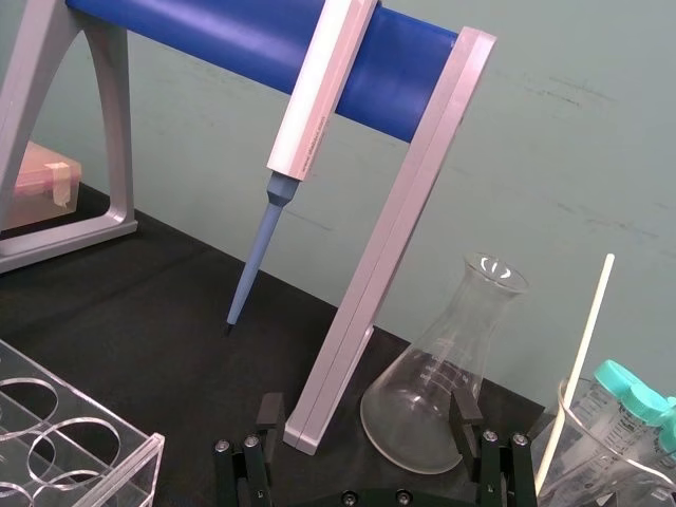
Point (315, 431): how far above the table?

about 18 mm

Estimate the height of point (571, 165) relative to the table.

about 208 mm

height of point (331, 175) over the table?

about 60 mm

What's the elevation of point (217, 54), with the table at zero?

about 210 mm

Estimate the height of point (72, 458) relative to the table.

about 31 mm

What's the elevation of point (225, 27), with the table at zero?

about 227 mm

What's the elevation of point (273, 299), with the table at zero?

about 0 mm

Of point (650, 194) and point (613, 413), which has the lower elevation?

point (613, 413)

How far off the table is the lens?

about 235 mm

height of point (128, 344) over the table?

about 0 mm

